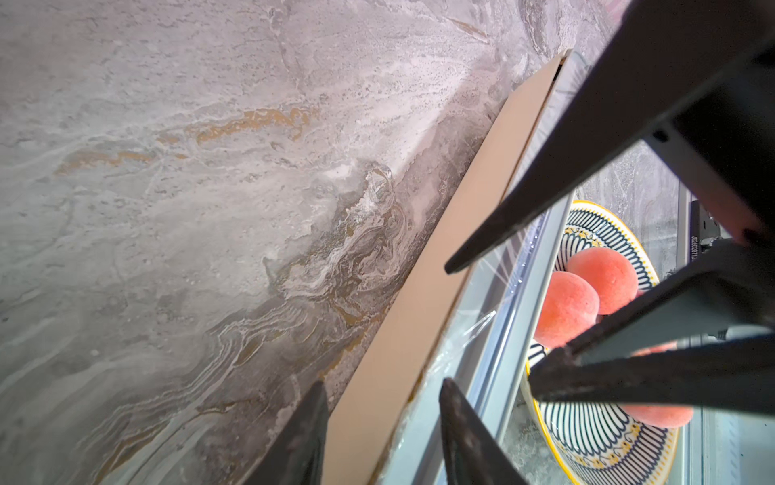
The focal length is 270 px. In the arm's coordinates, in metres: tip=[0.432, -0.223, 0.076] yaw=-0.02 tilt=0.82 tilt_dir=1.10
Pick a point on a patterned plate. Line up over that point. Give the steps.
Patterned plate: pixel (606, 448)
Where the gripper would land: (335, 362)
Gap right in the image ~ 0.220 m
Gap up in the image ~ -0.074 m
Image right, in the arm's axes = (cos(yaw), sin(yaw)) = (cos(-0.02), sin(-0.02)) = (1.000, -0.020)
Image up, in the arm's axes = (-sin(yaw), cos(yaw)) = (0.020, 1.000)
Move = gap right * image right + gap up * image up = 0.220 * (1.000, -0.020) + (-0.074) * (0.020, 1.000) = (0.219, -0.078) m
Target = tip + move = (0.432, -0.223) + (0.219, -0.078) = (0.651, -0.301) m
Distance to move = sqrt(0.219**2 + (-0.078)**2) = 0.232 m
Lined up before moving (within 0.02 m)? 0.232 >= 0.02, so no
